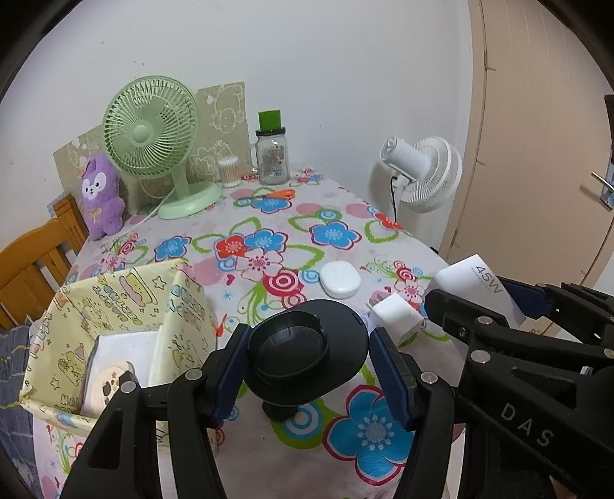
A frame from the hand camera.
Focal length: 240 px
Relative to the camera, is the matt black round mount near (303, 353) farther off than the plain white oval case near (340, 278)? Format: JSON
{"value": false}

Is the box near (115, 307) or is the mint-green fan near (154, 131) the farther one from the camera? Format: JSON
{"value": "mint-green fan"}

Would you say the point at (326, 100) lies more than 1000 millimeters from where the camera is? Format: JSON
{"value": false}

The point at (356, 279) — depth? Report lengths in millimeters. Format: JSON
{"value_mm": 280}

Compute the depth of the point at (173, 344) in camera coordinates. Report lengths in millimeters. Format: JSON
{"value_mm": 132}

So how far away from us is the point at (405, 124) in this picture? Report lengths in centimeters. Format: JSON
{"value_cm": 73.9}

